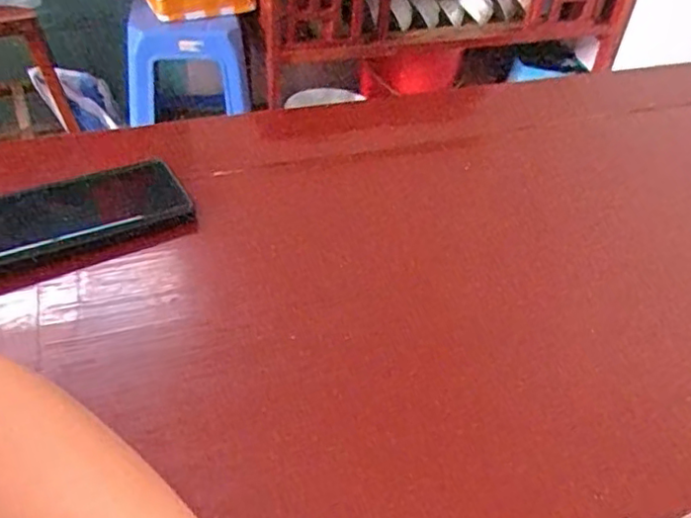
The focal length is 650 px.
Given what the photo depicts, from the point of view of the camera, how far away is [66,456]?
10.28 inches

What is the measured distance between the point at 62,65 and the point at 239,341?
156.7 cm

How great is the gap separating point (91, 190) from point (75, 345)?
116 mm

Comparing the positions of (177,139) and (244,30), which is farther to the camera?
(244,30)

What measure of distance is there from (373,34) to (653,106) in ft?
4.185

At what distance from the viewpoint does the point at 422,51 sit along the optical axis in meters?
1.897

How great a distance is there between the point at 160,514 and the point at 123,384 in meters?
0.285

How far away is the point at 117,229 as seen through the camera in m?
0.447

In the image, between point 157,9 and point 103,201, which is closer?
point 103,201

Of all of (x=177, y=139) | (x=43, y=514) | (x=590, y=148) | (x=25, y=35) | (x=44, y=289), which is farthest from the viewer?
(x=25, y=35)

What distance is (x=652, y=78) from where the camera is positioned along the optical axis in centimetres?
68.3

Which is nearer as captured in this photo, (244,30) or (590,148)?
(590,148)

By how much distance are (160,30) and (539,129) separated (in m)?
1.338

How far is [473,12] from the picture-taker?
1854 millimetres

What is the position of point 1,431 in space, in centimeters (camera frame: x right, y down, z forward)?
(-13.7, 6.9, 25.9)

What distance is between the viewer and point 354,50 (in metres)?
1.822

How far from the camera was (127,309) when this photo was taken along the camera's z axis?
1.572 ft

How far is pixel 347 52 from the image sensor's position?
71.88 inches

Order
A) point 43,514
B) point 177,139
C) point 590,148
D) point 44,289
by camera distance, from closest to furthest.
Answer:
point 43,514 → point 44,289 → point 177,139 → point 590,148

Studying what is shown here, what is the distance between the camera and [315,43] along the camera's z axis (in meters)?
1.765

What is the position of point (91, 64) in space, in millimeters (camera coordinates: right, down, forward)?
(-713, -545, 1820)

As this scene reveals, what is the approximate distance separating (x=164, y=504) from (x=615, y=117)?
53.7 centimetres

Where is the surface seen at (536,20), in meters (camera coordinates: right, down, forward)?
(0.551, -0.690, 1.876)
